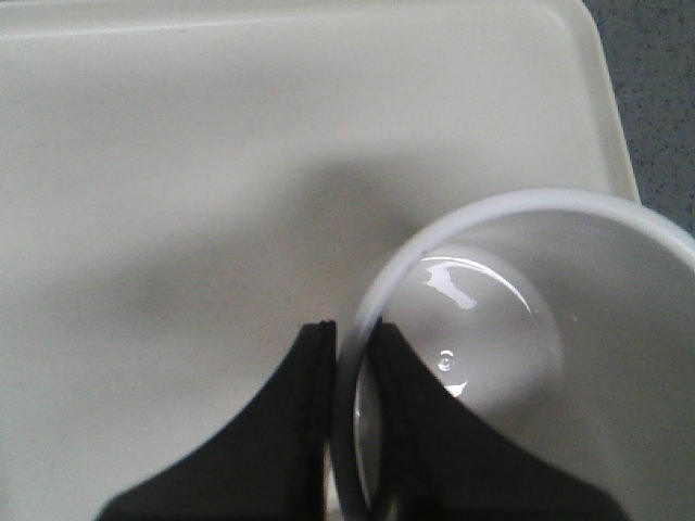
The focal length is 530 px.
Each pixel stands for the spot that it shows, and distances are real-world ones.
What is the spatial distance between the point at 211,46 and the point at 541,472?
201 millimetres

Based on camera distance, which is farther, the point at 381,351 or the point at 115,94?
the point at 115,94

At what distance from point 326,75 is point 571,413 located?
0.161 m

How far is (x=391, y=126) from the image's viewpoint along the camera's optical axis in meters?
0.237

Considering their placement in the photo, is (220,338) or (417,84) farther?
(417,84)

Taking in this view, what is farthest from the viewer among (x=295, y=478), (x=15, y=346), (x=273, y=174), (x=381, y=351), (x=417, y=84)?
(x=417, y=84)

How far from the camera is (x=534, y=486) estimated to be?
0.206 feet

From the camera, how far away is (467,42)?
9.97 inches

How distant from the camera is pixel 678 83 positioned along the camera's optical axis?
0.953 ft

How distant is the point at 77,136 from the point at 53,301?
6.1cm

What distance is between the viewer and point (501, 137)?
0.252 m

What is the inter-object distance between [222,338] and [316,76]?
11.6cm

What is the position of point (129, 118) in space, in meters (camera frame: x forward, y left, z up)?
(0.205, 0.084, 0.045)

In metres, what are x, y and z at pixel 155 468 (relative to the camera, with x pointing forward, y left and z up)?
(0.195, 0.070, -0.084)

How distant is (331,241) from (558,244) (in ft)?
0.320

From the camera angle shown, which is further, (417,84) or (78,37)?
(417,84)

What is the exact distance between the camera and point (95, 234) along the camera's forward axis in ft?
0.645

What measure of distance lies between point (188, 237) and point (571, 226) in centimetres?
13.8

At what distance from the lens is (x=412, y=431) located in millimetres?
77

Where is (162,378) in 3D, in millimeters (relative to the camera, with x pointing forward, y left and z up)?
(197, 69, -52)

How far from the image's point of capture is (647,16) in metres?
0.291

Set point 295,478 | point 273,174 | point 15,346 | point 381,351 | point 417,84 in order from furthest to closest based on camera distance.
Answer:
1. point 417,84
2. point 273,174
3. point 15,346
4. point 381,351
5. point 295,478

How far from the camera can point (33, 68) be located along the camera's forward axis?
198mm
